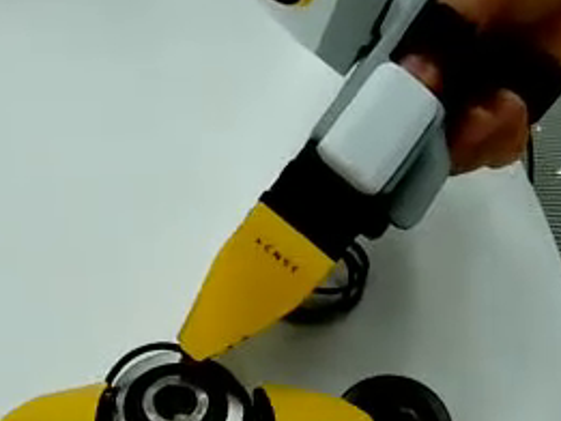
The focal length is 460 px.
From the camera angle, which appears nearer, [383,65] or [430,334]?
[383,65]

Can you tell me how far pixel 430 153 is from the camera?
0.436ft

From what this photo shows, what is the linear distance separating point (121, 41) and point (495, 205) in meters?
0.38

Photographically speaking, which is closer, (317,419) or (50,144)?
(317,419)

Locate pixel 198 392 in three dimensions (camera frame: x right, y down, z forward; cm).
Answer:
(-2.3, 5.6, 13.0)

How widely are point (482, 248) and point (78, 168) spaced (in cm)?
23.2

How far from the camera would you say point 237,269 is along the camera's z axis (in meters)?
0.12

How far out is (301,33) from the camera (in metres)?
0.18

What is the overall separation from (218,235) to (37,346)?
0.10 m

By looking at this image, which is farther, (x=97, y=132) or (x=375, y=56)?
(x=97, y=132)

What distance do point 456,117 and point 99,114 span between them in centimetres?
24.6

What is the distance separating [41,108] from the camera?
11.91 inches

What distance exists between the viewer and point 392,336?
18.0cm

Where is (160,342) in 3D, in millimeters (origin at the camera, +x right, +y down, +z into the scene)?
(-40, 47, 151)

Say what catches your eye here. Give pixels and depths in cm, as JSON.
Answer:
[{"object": "metal wheel", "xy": [173, 417], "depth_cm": 12.4}]

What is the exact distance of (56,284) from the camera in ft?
0.59

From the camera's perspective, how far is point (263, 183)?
0.25 m

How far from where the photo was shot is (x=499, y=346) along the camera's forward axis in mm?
178
